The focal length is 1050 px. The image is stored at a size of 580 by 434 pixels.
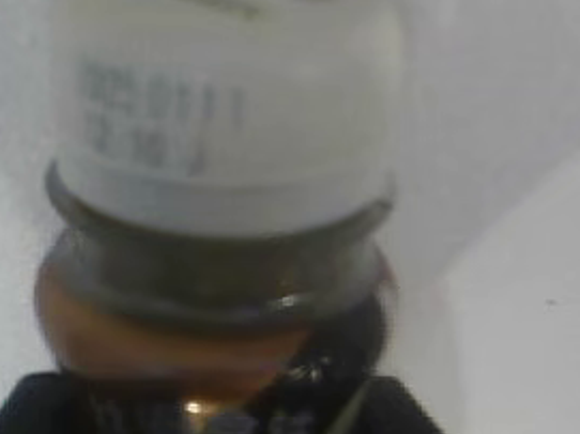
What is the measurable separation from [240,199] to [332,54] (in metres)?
0.014

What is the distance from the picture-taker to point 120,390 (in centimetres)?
9.1

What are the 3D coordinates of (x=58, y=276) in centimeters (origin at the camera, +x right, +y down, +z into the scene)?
(-2.1, 0.6, 9.5)

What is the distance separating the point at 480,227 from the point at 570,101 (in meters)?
0.019

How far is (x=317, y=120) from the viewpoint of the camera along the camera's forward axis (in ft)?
0.272

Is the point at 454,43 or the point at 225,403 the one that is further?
the point at 454,43

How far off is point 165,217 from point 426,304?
0.061 meters

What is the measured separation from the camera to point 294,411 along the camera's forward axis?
0.299ft

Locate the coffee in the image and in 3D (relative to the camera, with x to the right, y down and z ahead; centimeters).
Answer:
(223, 127), at (-0.5, -0.7, 8.1)

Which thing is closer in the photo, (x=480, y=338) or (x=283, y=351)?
(x=283, y=351)

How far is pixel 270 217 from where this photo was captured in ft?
0.277

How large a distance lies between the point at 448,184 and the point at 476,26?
2.0 cm

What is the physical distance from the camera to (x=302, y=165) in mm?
84

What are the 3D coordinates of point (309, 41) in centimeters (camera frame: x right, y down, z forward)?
(0.1, -1.4, 8.2)

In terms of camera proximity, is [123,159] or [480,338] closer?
[123,159]

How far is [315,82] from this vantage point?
0.082 m

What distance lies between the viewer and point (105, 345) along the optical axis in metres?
0.090

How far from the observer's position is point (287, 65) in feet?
0.265
